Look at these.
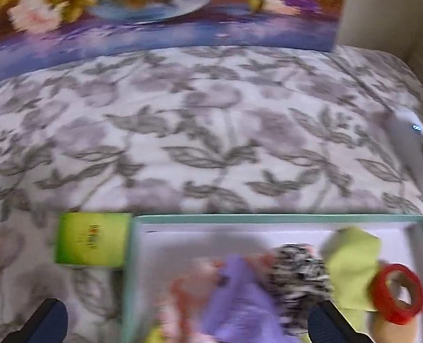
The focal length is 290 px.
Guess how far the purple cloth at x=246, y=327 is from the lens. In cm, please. 15
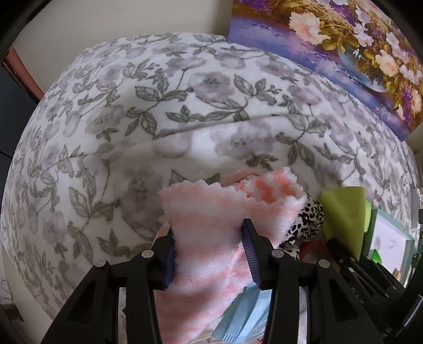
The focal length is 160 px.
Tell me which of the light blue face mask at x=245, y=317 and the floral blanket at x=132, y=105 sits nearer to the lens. light blue face mask
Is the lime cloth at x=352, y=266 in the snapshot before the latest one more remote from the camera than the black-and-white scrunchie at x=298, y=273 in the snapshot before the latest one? Yes
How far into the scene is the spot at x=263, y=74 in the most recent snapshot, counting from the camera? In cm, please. 22
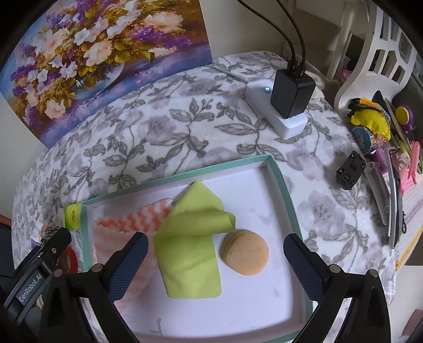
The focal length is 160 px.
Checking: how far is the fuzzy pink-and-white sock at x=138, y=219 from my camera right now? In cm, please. 20
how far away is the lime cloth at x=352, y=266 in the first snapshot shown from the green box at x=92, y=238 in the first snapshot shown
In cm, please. 22
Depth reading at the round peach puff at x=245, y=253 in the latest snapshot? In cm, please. 16
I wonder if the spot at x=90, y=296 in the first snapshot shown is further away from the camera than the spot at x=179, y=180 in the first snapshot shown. No
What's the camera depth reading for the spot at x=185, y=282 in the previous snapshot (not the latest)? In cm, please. 9
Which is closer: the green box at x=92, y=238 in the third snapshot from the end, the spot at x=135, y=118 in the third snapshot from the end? green box at x=92, y=238 in the third snapshot from the end
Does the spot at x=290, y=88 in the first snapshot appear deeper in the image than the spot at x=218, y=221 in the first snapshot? Yes
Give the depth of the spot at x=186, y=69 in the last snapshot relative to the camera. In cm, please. 31
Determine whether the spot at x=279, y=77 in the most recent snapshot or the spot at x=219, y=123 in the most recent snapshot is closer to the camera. spot at x=279, y=77 in the most recent snapshot
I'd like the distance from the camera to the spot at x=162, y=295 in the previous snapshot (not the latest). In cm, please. 9
